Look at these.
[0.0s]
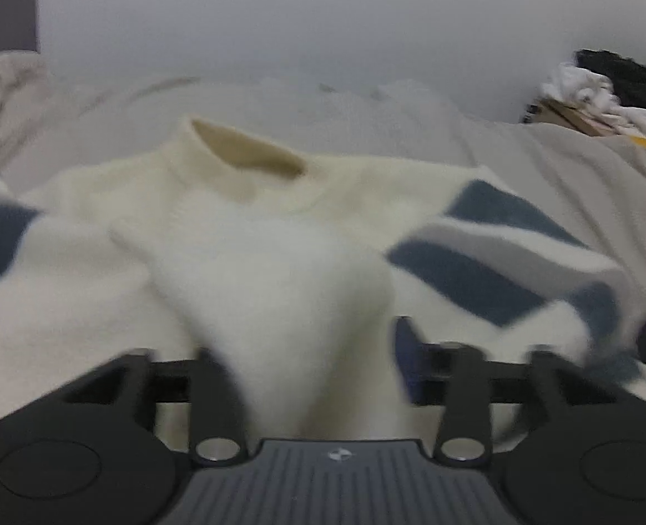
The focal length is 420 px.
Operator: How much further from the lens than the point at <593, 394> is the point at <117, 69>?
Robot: Around 40.8 inches
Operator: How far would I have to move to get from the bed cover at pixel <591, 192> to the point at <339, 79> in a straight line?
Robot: Around 31.0 inches
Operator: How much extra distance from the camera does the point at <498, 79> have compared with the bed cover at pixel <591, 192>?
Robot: Around 20.6 inches
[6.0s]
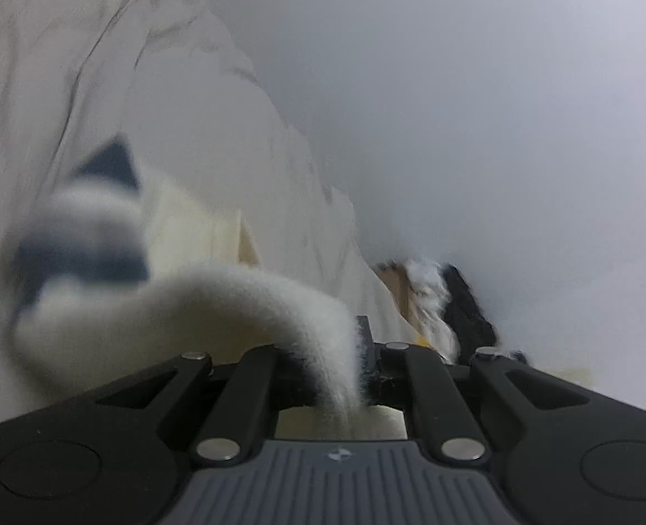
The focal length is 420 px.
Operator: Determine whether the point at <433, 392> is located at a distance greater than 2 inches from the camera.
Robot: Yes
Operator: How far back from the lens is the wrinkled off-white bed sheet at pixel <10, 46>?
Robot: Around 13.2 inches
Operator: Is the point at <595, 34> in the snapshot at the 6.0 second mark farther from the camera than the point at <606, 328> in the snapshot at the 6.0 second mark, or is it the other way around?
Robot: The point at <606, 328> in the snapshot at the 6.0 second mark
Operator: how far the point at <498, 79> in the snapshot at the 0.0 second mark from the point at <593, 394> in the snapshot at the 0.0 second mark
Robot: Around 43.2 inches
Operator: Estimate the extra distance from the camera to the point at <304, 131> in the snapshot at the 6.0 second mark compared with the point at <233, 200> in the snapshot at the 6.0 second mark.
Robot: Around 29.1 inches
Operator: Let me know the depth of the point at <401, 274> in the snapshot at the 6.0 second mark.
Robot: Around 58.9 inches
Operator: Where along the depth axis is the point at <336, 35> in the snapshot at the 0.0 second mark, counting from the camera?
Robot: Around 38.2 inches
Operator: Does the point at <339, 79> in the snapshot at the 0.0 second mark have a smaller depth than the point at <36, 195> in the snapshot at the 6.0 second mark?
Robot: No
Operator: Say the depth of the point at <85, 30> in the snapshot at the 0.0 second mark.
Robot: Around 41.2 inches
